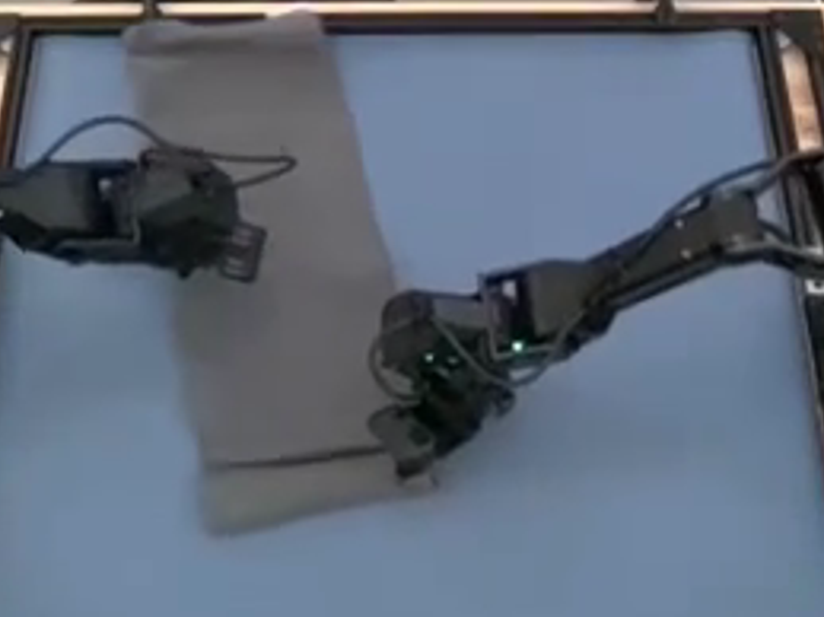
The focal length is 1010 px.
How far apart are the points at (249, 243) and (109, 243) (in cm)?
15.8
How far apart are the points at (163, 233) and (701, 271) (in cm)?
43.8
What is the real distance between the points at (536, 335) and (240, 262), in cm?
29.5
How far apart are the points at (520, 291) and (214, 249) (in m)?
0.315
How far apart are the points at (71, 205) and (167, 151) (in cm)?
16.7
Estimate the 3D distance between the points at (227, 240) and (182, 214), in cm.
11.4
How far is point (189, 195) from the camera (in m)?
0.846
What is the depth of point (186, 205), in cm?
85.1
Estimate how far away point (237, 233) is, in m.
0.959
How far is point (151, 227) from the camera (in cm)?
86.4
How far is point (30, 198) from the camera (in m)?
0.798
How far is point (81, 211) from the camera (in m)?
0.822
